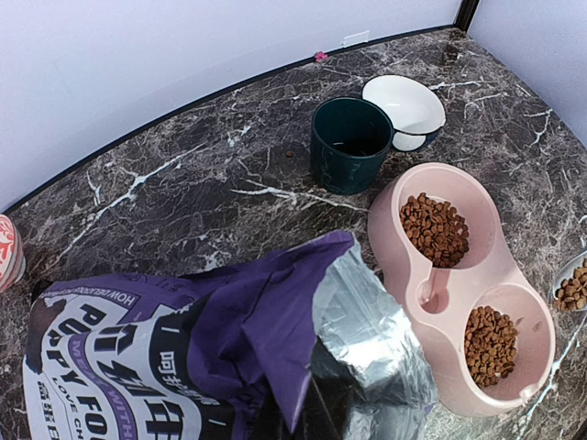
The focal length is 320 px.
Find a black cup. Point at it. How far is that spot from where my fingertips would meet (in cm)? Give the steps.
Where the fingertips would meet: at (293, 388), depth ≈ 9.2 cm
Black cup: at (353, 132), depth ≈ 36.8 cm
Ahead = object depth - fingertip depth = 36.8 - 9.2 = 27.6 cm
Right of the fingertips ≈ 8.0 cm
Down from the fingertips ≈ -16.2 cm
Total distance = √(ahead² + right² + down²) = √(27.6² + 8.0² + (-16.2)²) = 33.0 cm
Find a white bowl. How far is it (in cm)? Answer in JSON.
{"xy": [415, 110], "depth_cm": 38.7}
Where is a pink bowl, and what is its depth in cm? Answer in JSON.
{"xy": [438, 298], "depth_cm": 27.7}
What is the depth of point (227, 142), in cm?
41.3
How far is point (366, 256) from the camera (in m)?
0.342
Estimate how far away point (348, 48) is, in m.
0.528
